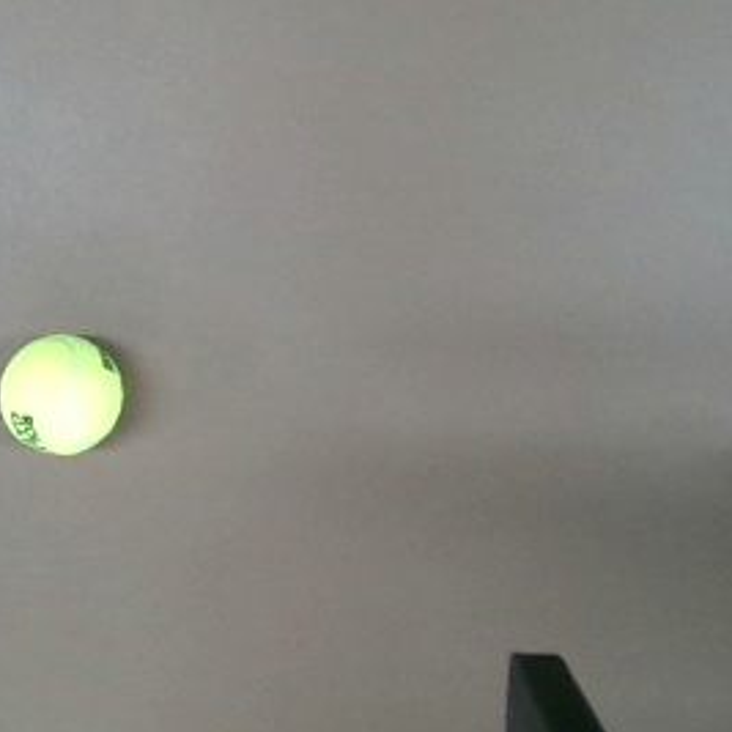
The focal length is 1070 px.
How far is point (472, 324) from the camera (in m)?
0.633
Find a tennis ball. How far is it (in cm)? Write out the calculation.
Location: (61, 382)
Opposite edges: (1, 394), (122, 394)
Span in pixels = 122 − 1 = 121 px
Real span ≈ 6.6 cm
Distance = focal length × real span / span in pixels = 1070 × 6.6 / 121 = 58.4 cm
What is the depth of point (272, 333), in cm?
63.3
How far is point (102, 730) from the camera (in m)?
0.656
